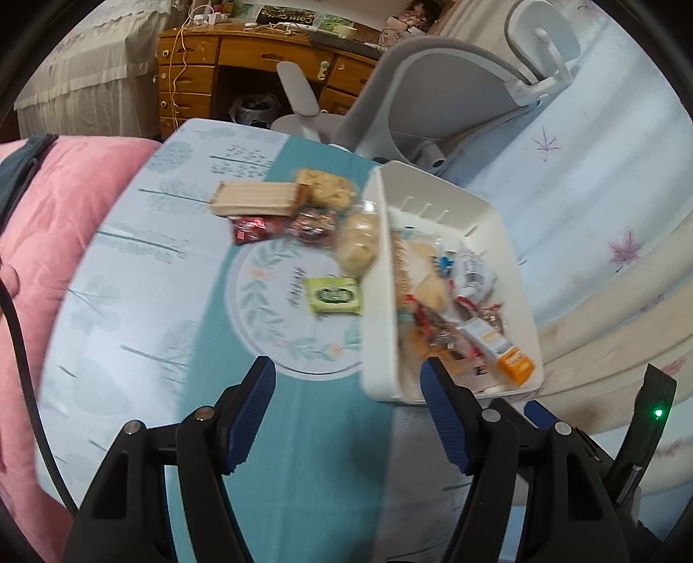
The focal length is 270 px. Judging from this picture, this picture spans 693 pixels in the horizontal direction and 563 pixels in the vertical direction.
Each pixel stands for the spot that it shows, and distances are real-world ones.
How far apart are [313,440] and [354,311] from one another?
0.154 metres

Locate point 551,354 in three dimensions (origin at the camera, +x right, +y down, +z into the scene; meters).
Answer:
(0.297, 0.088, 0.292)

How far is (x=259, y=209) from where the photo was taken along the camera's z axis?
310 mm

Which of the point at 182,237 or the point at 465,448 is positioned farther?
the point at 182,237

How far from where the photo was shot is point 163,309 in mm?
246

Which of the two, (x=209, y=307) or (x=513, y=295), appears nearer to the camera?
(x=209, y=307)

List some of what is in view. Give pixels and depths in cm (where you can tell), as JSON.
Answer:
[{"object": "crisp bar", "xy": [325, 188], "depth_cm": 36.1}, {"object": "pale floral cover", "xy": [585, 173]}, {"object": "green packet", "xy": [334, 294], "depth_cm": 30.7}, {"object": "orange packet", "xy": [513, 362], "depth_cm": 27.9}, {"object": "red wrapper", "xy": [256, 227], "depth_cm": 31.6}, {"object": "pink blanket", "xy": [52, 224]}]

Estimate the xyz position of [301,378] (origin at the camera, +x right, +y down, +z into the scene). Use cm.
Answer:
(-4.6, 9.0, 27.1)

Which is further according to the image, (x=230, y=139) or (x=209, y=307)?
(x=230, y=139)

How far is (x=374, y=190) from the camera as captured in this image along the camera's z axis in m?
0.320

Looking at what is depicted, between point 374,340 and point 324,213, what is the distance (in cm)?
18.0

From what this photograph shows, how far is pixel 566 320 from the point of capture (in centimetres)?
27.6

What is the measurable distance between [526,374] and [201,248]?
1.425 ft

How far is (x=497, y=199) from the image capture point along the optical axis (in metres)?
0.487

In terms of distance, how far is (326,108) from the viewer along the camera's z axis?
94.9 centimetres

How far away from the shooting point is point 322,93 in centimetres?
88.1

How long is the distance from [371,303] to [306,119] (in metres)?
0.465

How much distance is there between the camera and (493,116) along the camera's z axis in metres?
0.534
